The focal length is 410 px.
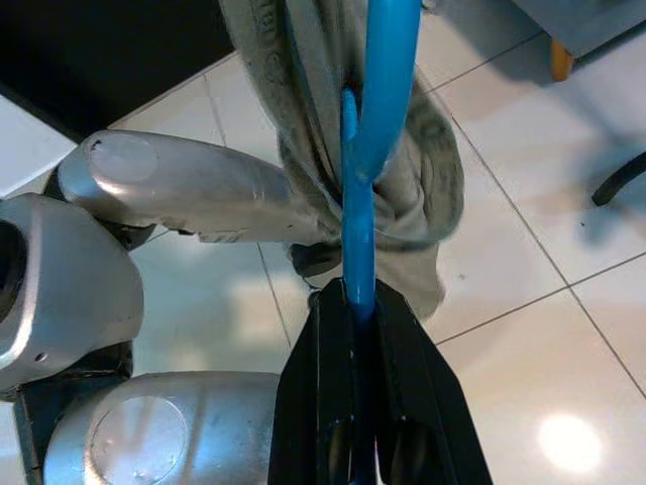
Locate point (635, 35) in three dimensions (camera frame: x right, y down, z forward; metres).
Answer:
(0.682, -0.441, 0.880)

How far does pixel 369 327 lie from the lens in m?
0.087

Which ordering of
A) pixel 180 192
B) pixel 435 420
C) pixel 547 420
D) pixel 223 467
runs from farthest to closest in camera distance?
pixel 547 420
pixel 180 192
pixel 223 467
pixel 435 420

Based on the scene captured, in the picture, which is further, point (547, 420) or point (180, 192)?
point (547, 420)

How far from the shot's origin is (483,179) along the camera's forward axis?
875 mm

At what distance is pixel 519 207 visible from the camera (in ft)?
2.738

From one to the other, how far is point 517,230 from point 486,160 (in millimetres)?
174

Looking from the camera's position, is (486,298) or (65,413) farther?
(486,298)

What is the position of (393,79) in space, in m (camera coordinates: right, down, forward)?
(0.012, -0.027, 0.068)

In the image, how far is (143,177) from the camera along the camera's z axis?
0.334 metres

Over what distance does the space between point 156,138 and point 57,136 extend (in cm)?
88.5

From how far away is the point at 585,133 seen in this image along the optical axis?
84.7 cm

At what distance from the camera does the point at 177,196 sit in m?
0.355

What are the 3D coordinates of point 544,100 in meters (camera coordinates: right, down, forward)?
(0.493, -0.306, 0.892)

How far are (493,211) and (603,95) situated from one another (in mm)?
348

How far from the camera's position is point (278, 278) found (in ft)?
3.061

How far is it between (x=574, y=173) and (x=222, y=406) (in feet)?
2.808

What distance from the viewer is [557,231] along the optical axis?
2.612ft

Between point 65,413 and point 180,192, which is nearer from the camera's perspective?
point 65,413

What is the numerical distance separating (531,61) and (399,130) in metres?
1.049

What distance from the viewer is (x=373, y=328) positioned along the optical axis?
0.285 ft

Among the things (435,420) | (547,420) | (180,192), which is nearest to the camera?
(435,420)

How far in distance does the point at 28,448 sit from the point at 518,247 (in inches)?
31.82
